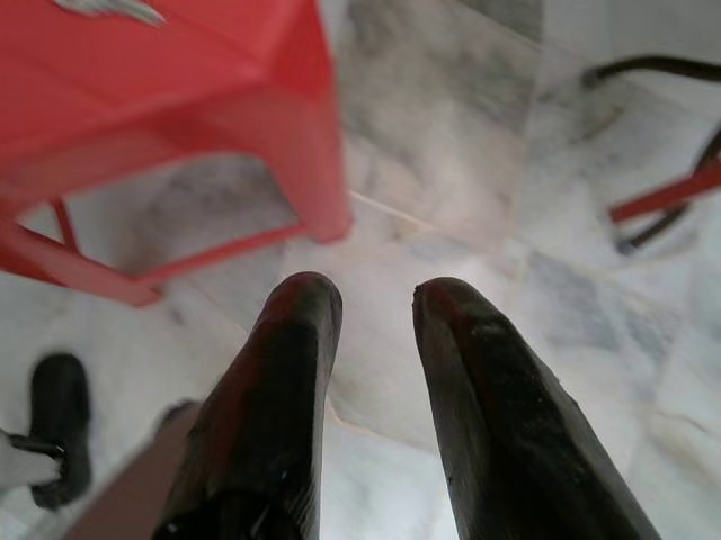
Operator: Guess how far the spot at pixel <455, 145> is from the lens. [centimetres] Answer in JSON.
Robot: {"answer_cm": 70}
Operator: Which is nearer to the camera, would you say: the spot at pixel <671, 138> or the spot at pixel <168, 119>? Answer in JSON.
Robot: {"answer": "spot at pixel <168, 119>"}
Operator: The spot at pixel <313, 261> from the spot at pixel <526, 294>, distance? [centimetres] Answer in JSON.
Robot: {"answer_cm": 33}
Operator: What's the length of the vector from the spot at pixel <455, 145> to the spot at pixel <432, 134>? [centimetres] Answer in JSON.
Robot: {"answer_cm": 4}
Operator: Looking at this photo, what's the depth of the spot at pixel <432, 134>? [centimetres] Answer in JSON.
Robot: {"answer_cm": 70}
